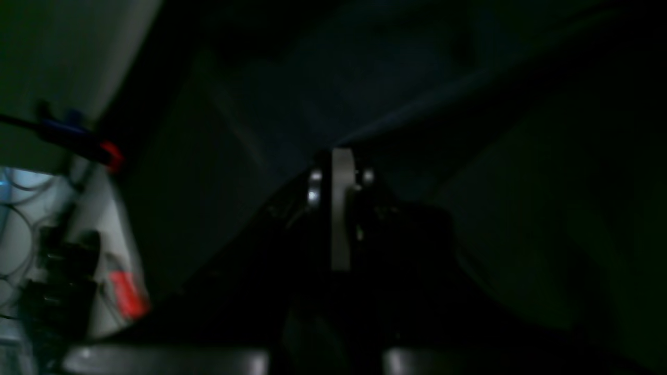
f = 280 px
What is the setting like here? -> It is a very dimly lit place, with a large dark area and a lighter, cluttered patch at the left.
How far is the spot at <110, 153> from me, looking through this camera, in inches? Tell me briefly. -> Somewhere near 17.4 in.
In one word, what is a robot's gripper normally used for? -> Grasping
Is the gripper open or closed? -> Too dark to tell
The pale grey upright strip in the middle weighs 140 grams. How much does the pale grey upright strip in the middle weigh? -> The pale grey upright strip weighs 140 grams.
